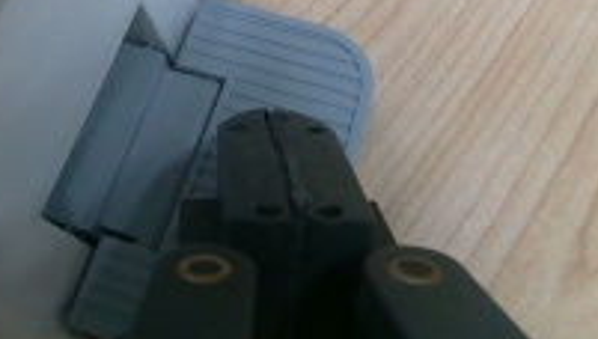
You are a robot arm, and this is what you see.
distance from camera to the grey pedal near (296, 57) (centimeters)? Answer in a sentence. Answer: Its depth is about 10.5 centimetres.
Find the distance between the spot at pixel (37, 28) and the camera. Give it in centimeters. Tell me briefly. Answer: 7.6 centimetres, roughly.
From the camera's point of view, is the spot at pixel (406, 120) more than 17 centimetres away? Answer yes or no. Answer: no
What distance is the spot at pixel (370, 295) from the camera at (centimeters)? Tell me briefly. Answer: Depth: 7.2 centimetres.
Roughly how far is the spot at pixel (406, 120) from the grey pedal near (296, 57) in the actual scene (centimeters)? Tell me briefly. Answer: Roughly 3.3 centimetres in a straight line.
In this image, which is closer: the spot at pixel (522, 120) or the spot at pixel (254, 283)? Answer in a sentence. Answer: The spot at pixel (254, 283) is closer to the camera.
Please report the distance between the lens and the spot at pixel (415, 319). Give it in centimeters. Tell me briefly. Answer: About 6.6 centimetres from the camera.
